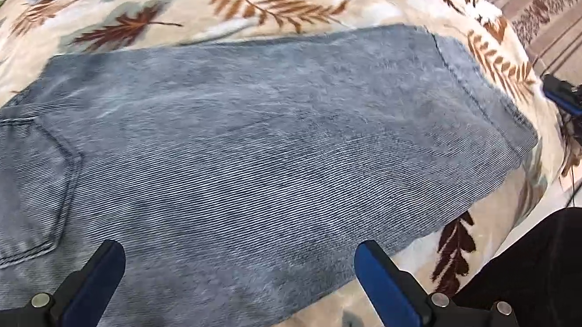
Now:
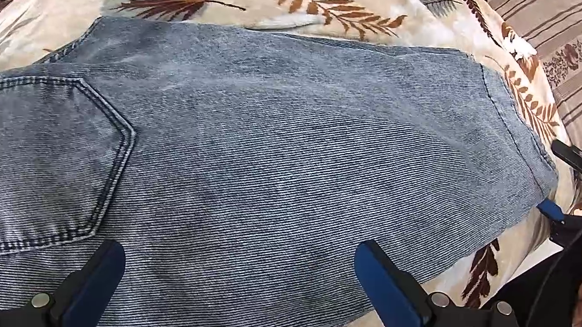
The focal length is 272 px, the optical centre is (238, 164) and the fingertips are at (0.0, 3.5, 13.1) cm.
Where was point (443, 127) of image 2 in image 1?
[387, 105]
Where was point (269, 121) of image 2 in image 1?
[188, 130]
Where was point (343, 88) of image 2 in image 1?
[267, 85]
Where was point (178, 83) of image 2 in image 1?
[113, 108]
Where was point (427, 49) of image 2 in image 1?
[366, 29]
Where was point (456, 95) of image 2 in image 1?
[405, 69]
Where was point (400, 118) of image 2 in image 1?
[327, 105]
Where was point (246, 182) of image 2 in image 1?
[174, 189]
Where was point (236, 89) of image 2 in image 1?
[160, 106]
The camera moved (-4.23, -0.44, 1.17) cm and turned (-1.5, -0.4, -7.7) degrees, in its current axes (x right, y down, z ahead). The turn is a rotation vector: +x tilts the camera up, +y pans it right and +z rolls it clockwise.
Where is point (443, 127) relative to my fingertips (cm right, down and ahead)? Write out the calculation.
Match in image 1: (387, 105)
Lens distortion: too large to triangulate
Estimated depth ~ 16.5 cm
Right of the camera ~ 15.9 cm
Down from the camera ~ -2.9 cm
From the fingertips = (right, down, depth) - fingertips = (15.9, -2.9, 16.5) - (0.0, 3.5, 13.1) = (15.9, -6.4, 3.4) cm
Between the fingers? no
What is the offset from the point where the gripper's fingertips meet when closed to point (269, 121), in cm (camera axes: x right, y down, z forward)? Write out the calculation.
Match in image 1: (188, 130)
Lens distortion: small
Corrected for the turn = (188, 130) rotated by (1.5, 0.4, 7.7) degrees = (195, 117)
Disparity in x = 195 - 269 = -74 px
Pixels from centre = 195 - 238 = -43 px
Depth = (focal length * move right - pixels from centre * move ahead) / disparity = (272 * (-4.23) - (-43) * 1.17) / (-74) = (-1150.56 - (-50.31)) / (-74) = -1100.25 / (-74) = 14.9 cm
Right of the camera = (x - centre x) * depth / focal length = (269 - 238) * 14.9 / 272 = 1.7 cm
Down from the camera = (y - centre y) * depth / focal length = (121 - 164) * 14.9 / 272 = -2.4 cm
From the fingertips = (right, down, depth) - fingertips = (1.7, -2.4, 14.9) - (0.0, 3.5, 13.1) = (1.7, -5.9, 1.8) cm
Between the fingers? no
